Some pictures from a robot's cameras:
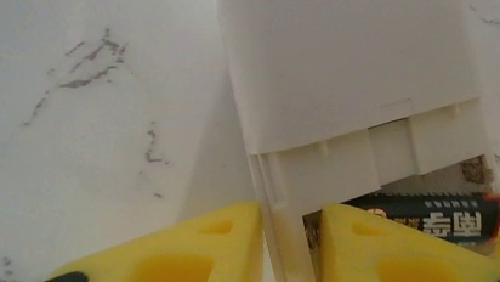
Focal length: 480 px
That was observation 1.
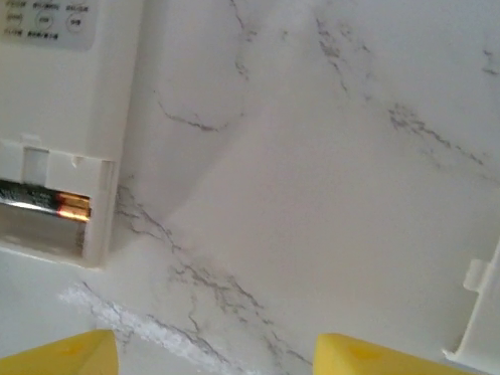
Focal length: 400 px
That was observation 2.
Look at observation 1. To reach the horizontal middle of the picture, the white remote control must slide left.
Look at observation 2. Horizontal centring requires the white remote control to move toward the right.
